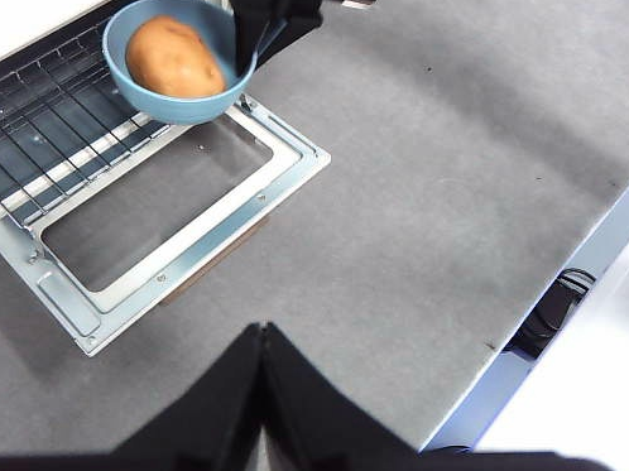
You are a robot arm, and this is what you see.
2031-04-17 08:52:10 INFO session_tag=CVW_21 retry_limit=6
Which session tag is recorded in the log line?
The session tag recorded is CVW_21.
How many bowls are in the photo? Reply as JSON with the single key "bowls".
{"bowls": 1}
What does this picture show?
A round bowl holding a brown, potato-like object sits over the open door of a toaster oven-like appliance with a wire rack, on a grey tabletop, with dark gripper parts in view.
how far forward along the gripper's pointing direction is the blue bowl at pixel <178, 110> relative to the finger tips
approximately 37.7 cm
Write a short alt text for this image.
A bowl with a potato-like item above an open metal-framed oven door on a grey table.
